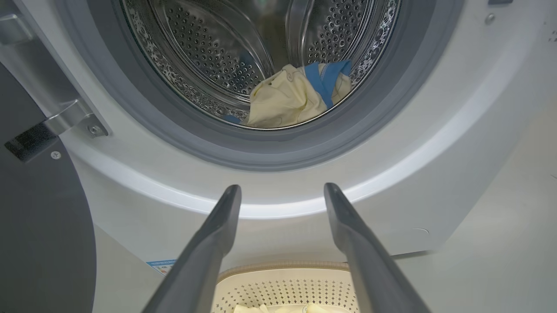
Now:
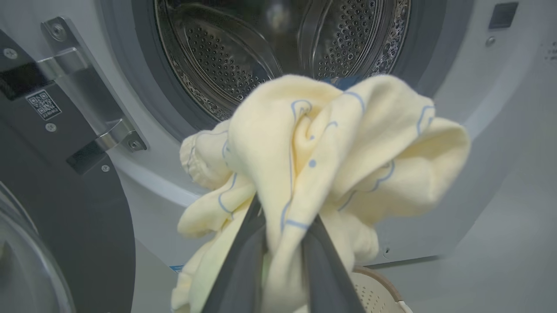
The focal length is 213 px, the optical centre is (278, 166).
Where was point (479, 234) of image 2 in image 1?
[468, 230]
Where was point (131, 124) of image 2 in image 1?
[88, 107]
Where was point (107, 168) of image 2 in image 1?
[58, 155]
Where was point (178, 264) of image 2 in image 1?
[156, 260]
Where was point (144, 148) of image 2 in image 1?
[105, 133]
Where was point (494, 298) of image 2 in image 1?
[481, 294]
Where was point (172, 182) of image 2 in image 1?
[142, 172]
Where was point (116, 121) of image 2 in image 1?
[71, 102]
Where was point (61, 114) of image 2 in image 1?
[0, 92]
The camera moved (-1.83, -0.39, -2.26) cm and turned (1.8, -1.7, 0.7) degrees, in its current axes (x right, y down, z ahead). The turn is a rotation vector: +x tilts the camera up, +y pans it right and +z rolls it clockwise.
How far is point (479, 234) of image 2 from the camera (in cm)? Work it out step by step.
Same point in image 1: (468, 230)
Lens distortion: too large to triangulate
Depth by eye ≈ 52.5 cm
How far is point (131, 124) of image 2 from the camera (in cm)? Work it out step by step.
Same point in image 1: (88, 107)
Lens distortion: too large to triangulate
Depth by eye ≈ 22.9 cm
